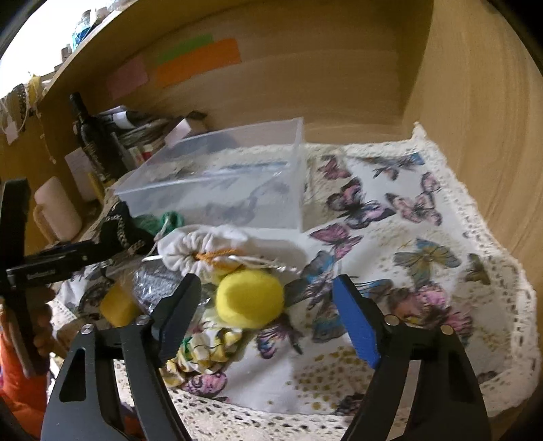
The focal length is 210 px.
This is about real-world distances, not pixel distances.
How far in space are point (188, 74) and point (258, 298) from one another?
469 mm

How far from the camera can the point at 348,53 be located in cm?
27.2

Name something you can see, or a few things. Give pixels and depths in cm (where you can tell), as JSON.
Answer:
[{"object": "patterned scrunchie", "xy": [203, 353], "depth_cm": 11.0}, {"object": "cream mug", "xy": [56, 207]}, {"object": "clear box", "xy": [221, 187]}, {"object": "yellow foam ball", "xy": [249, 300], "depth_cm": 13.1}, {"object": "white drawstring bag", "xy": [207, 247], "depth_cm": 14.3}]

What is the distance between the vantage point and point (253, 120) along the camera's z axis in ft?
1.357

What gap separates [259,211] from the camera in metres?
0.217

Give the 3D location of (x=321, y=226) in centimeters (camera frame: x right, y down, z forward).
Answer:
(5.9, 0.1, 21.9)

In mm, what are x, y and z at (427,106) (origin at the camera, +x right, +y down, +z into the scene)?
(247, -182, 211)

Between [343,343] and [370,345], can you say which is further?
[343,343]

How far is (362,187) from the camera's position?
9.52 inches

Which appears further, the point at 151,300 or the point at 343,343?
the point at 151,300

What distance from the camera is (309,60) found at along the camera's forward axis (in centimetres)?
30.2

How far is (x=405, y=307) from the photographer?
0.411 ft

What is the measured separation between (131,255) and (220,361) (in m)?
0.141

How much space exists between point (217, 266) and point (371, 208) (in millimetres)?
178

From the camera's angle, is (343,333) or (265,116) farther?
(265,116)

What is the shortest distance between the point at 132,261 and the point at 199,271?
9.0 centimetres

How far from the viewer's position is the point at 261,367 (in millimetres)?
115

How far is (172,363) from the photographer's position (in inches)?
4.39
